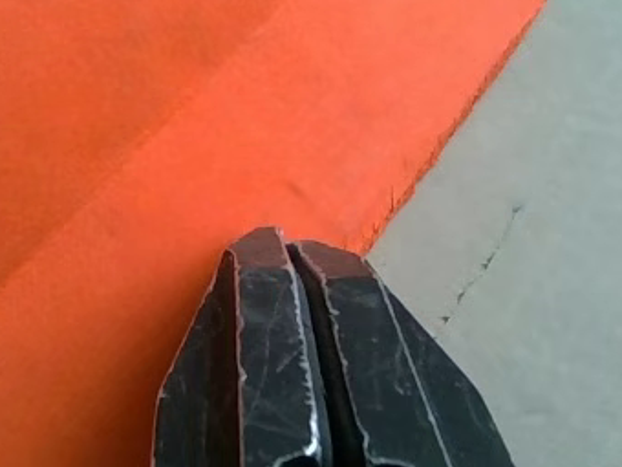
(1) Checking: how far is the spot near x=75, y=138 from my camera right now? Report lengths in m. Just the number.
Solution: 0.119
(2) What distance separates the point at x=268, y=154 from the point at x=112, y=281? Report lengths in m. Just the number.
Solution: 0.032
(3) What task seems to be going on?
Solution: Possibly gripping or moving orange cloth
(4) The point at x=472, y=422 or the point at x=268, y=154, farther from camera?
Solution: point at x=268, y=154
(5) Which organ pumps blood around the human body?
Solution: The heart
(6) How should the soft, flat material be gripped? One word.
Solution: Gently
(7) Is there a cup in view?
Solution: No, there isn't
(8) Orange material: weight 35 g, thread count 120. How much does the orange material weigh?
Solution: 35 g
